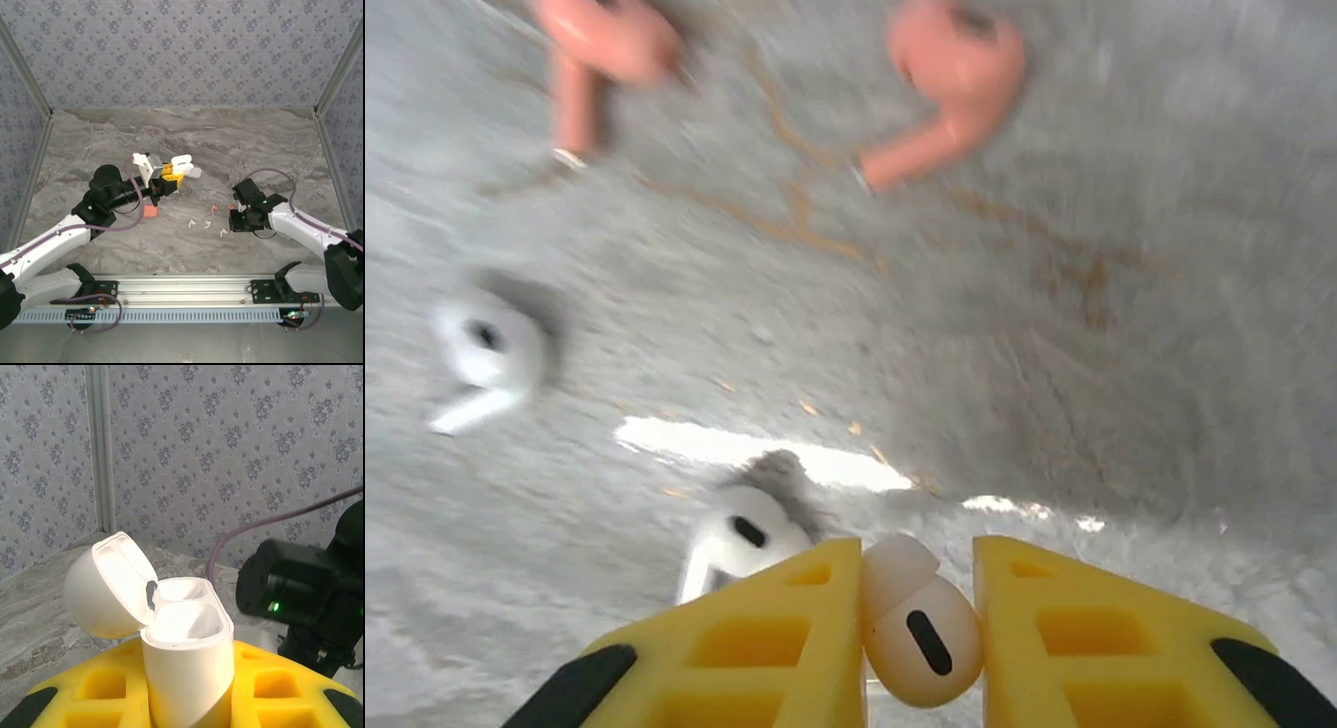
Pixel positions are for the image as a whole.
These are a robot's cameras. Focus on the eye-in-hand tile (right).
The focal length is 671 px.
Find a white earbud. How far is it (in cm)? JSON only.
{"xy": [921, 641], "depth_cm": 8.1}
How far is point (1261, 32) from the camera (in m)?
0.098
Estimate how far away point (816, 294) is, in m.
0.119
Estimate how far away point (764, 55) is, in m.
0.112
